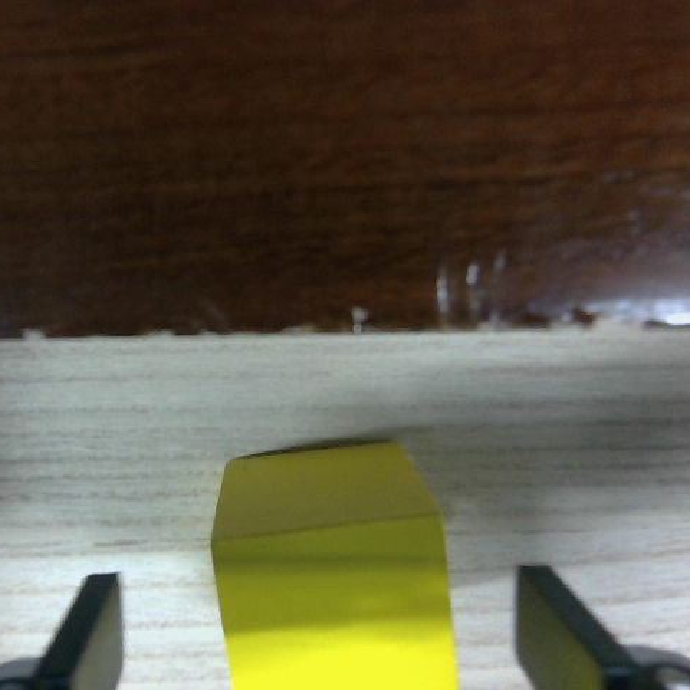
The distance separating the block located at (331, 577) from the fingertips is 3 centimeters.
